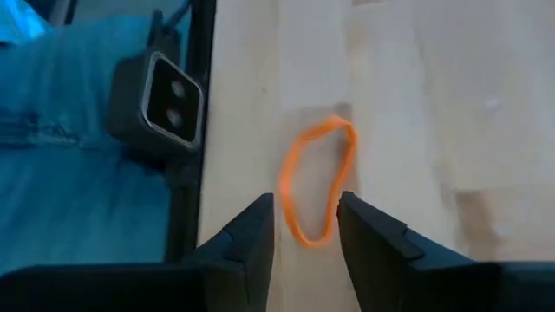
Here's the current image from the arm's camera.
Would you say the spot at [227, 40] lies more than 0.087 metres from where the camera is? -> yep
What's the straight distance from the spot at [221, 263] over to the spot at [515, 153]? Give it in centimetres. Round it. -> That's roughly 15 centimetres.
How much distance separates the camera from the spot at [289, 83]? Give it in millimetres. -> Close to 178 millimetres.
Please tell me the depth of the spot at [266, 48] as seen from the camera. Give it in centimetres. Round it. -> 19 centimetres or so.
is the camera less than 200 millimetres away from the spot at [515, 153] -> yep
